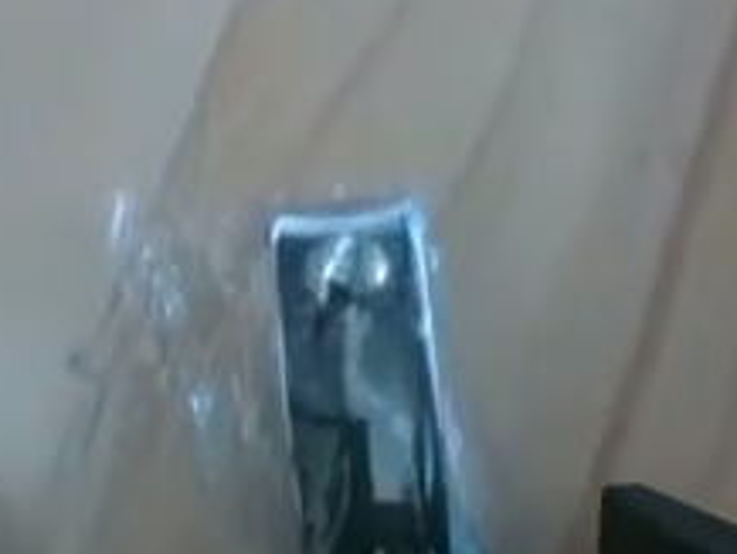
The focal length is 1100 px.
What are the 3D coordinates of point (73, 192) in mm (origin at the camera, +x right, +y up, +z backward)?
(-32, 9, -116)

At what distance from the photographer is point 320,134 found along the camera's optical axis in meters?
0.122

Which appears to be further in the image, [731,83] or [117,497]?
[731,83]

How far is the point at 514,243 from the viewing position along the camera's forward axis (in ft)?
0.402

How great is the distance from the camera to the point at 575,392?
0.120m

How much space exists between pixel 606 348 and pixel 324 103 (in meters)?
0.040

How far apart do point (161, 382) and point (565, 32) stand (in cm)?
5.9

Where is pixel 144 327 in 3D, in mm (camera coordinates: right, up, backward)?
(-24, -5, -114)

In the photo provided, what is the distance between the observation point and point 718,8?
132 mm

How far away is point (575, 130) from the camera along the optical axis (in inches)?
4.98

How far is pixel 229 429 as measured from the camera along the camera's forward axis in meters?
0.113

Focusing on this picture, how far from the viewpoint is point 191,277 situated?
0.381ft

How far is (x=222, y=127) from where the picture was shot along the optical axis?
0.120 m

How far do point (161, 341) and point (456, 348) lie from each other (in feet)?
0.102

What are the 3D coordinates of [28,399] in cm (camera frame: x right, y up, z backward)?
(-3.5, -1.3, -11.1)

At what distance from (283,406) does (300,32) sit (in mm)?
42

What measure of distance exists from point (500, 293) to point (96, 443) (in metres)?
0.046

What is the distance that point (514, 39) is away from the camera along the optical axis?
0.128 m

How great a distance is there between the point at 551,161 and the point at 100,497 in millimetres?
61
